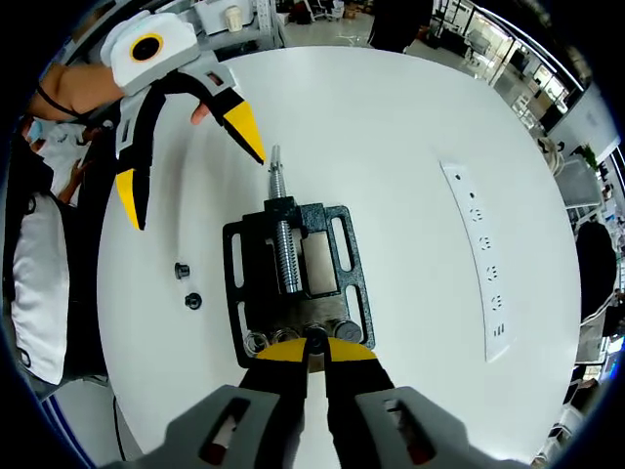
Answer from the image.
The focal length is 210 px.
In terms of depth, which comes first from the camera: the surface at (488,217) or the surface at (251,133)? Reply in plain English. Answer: For the surface at (488,217) versus the surface at (251,133), closer to the camera is the surface at (251,133).
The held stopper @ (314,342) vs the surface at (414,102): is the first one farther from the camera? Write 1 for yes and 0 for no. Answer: 0
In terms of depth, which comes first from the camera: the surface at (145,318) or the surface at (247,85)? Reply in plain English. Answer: The surface at (145,318) and the surface at (247,85) differ in depth, and the closer of them is the surface at (145,318).
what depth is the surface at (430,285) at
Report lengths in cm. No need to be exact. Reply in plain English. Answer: The surface at (430,285) has a depth from the camera of 20 cm.
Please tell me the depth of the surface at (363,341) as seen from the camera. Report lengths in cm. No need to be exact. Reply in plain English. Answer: The surface at (363,341) is at a depth of 18 cm.
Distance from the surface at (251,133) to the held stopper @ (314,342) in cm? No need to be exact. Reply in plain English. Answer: The distance separating the held stopper @ (314,342) and the surface at (251,133) is roughly 15 cm.
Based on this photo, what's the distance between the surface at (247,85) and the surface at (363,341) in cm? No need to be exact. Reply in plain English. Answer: As the crow flies, the surface at (247,85) to the surface at (363,341) is 45 cm.
